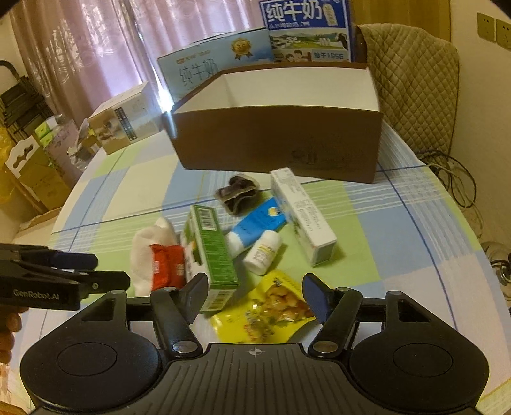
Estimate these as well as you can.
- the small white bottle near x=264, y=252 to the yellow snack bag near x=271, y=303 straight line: 5.9 cm
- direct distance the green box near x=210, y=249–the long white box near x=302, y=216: 10.4 cm
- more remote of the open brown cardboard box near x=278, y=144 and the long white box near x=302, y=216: the open brown cardboard box
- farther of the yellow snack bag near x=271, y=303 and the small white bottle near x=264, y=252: the small white bottle
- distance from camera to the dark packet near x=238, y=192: 30.7 cm
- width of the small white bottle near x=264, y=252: 2.9 cm
